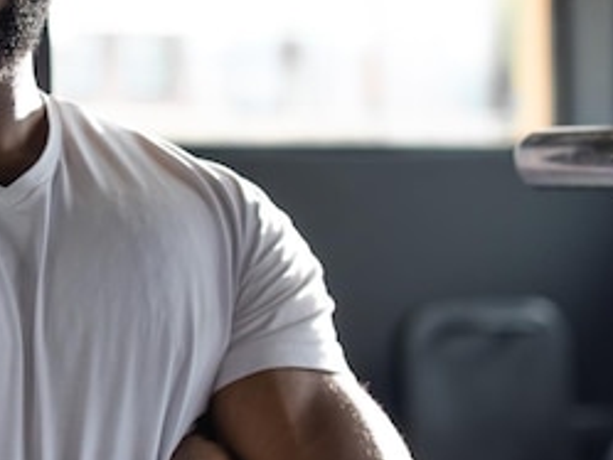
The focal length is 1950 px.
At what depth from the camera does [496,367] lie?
4.49m

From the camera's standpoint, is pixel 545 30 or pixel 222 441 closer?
pixel 222 441

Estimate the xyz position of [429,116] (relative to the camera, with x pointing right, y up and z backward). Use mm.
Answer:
(308, 285, -4926)

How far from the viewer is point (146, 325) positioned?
4.73 feet

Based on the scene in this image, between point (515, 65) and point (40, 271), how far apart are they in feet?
12.4

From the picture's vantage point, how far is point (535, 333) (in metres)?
4.55

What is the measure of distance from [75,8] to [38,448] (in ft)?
10.2

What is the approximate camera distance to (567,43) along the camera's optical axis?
519 cm

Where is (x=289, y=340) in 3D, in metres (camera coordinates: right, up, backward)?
(-0.01, -0.08, -1.49)

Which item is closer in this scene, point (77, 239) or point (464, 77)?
point (77, 239)

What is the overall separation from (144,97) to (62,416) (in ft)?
10.3

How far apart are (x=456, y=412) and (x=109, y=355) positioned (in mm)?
3064

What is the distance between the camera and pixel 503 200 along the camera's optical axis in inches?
193

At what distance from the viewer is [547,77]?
16.9ft

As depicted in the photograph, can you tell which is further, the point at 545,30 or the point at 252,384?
the point at 545,30

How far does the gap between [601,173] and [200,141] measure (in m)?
3.35

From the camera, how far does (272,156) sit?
4.58 meters

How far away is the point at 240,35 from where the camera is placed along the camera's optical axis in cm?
463

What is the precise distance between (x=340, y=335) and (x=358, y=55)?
70 centimetres

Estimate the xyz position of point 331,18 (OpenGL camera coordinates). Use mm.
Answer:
(60, 516, -4761)

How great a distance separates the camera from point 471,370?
4464 mm
